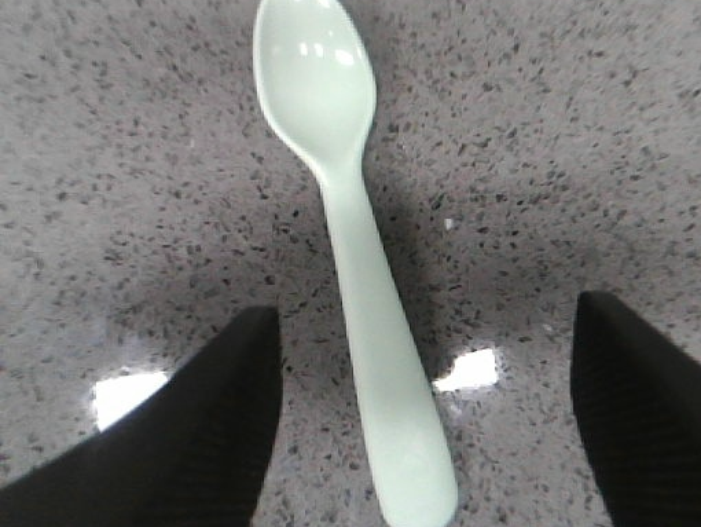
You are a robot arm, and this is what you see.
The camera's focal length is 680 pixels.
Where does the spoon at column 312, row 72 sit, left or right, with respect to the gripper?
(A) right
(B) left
(B) left
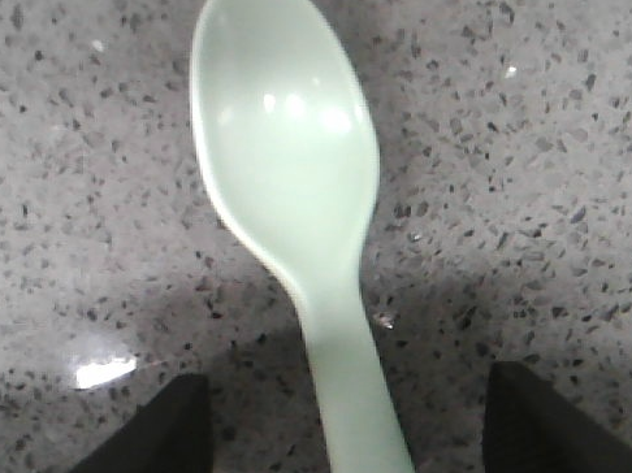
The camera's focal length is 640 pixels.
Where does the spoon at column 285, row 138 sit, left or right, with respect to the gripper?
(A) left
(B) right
(A) left
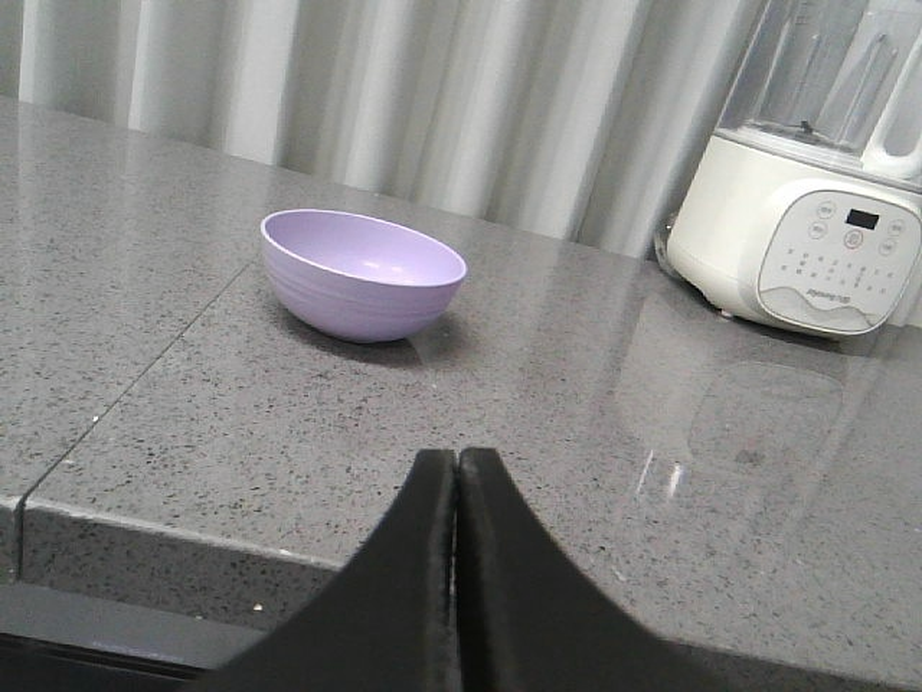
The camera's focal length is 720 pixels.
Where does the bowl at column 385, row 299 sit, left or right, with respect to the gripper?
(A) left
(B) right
(A) left
